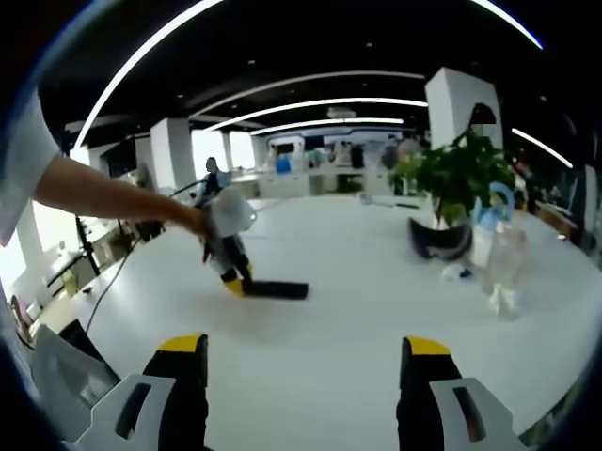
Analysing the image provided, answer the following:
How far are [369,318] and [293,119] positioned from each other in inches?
217.18

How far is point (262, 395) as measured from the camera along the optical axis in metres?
0.18

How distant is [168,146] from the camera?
10.232ft

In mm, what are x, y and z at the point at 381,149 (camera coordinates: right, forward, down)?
(1352, 3011, -1613)

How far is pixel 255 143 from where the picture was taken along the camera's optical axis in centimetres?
493.8

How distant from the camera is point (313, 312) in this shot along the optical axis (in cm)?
31.7

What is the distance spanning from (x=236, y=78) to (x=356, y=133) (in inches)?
126.87

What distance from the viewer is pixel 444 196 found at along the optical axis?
39.3 centimetres

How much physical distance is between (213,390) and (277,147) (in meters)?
5.38

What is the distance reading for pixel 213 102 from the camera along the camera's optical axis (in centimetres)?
309.5

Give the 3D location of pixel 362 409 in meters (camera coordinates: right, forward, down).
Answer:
(0.065, 0.156, 0.185)

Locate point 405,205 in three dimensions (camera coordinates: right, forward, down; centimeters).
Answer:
(47.5, 82.9, -17.3)

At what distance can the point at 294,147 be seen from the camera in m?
4.77

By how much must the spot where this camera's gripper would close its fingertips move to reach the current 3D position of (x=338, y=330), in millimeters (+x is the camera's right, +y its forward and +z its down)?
(40, 148, 77)

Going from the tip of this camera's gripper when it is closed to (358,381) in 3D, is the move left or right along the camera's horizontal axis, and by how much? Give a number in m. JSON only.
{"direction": "right", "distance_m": 0.055}

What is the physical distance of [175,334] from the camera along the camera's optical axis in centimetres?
27.1

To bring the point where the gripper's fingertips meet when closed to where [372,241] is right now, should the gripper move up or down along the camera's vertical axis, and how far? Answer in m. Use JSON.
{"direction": "up", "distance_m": 0.059}

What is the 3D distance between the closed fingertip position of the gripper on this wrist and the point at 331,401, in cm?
13.5

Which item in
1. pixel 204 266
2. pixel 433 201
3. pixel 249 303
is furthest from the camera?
pixel 204 266

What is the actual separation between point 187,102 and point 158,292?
4.21 metres

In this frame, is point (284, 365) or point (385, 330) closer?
point (284, 365)

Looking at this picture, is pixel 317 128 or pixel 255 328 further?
pixel 317 128

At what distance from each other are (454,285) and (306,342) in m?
0.31

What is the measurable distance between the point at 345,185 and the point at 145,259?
384.8 cm

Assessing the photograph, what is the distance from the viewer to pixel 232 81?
8.034ft

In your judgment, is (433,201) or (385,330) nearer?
(385,330)

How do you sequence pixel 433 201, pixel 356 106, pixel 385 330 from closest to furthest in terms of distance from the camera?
pixel 385 330 → pixel 433 201 → pixel 356 106
